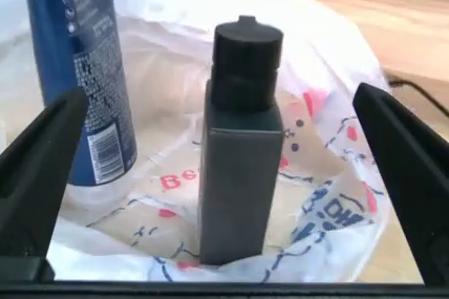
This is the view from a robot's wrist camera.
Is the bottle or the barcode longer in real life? the bottle
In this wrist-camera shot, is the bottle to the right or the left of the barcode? right
